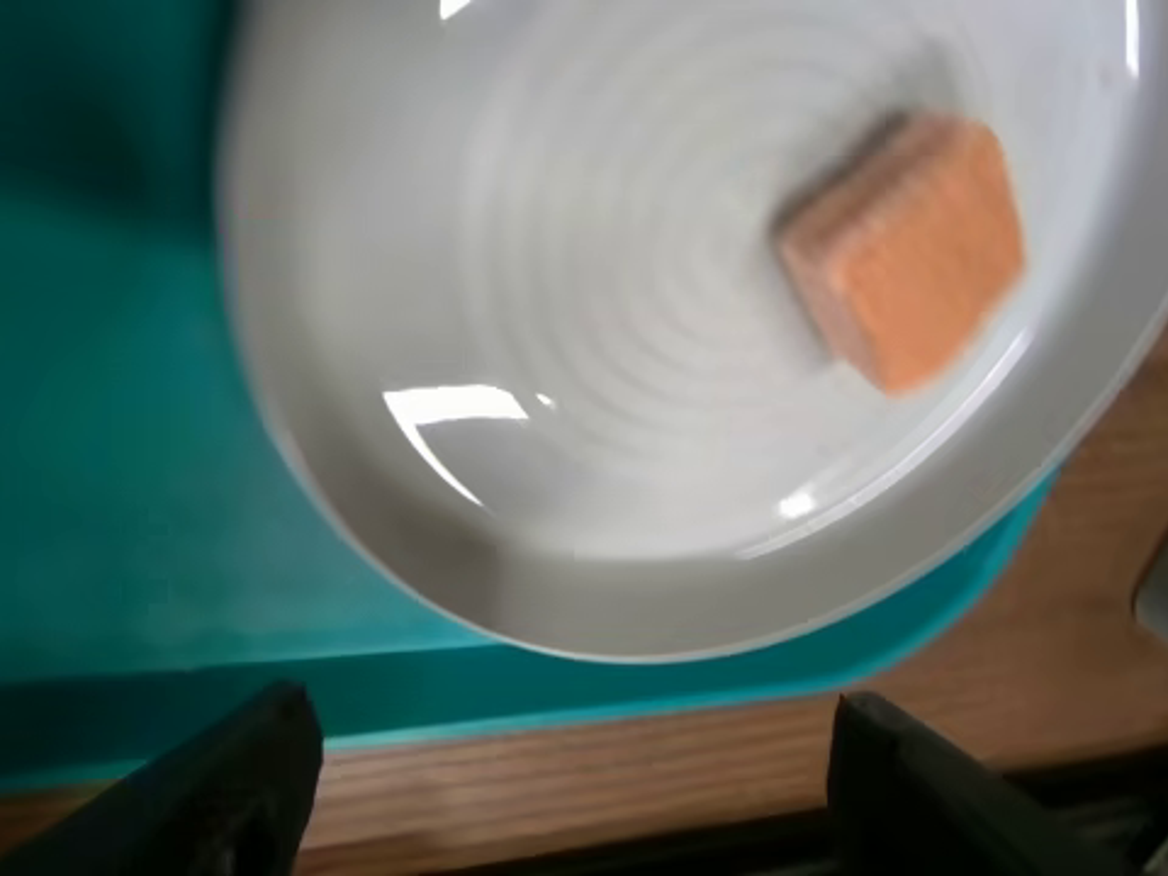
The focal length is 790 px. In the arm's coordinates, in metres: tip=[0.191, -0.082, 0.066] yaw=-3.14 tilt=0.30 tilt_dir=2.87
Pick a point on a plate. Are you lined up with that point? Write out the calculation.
Plate: at (582, 436)
Where the gripper would land: (468, 435)
Offset right in the picture ≈ 0.023 m
Offset up in the picture ≈ -0.005 m
Picture right, in the arm's axes = (cos(yaw), sin(yaw)) = (cos(-3.14), sin(-3.14)) = (-1.000, -0.002)
Picture up, in the arm's axes = (-sin(yaw), cos(yaw)) = (0.002, -1.000)
Move = offset right × picture right + offset up × picture up = 0.023 × (-1.000, -0.002) + (-0.005) × (0.002, -1.000) = (-0.023, 0.005) m
Target = tip + move = (0.191, -0.082) + (-0.023, 0.005) = (0.168, -0.077) m
Length of the move = √((-0.023)² + 0.005²) = 0.024 m
Lined up (within 0.02 m)? 0.024 ≥ 0.02, so no
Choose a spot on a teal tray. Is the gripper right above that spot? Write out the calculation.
Teal tray: at (79, 570)
Where the gripper would land: (468, 435)
Offset right in the picture ≈ -0.075 m
Offset up in the picture ≈ -0.020 m
Picture right, in the arm's axes = (cos(yaw), sin(yaw)) = (cos(-3.14), sin(-3.14)) = (-1.000, -0.002)
Picture up, in the arm's axes = (-sin(yaw), cos(yaw)) = (0.002, -1.000)
Move = offset right × picture right + offset up × picture up = -0.075 × (-1.000, -0.002) + (-0.020) × (0.002, -1.000) = (0.075, 0.020) m
Target = tip + move = (0.191, -0.082) + (0.075, 0.020) = (0.266, -0.062) m
Length of the move = √(0.075² + 0.020²) = 0.078 m
Lined up (within 0.02 m)? 0.078 ≥ 0.02, so no
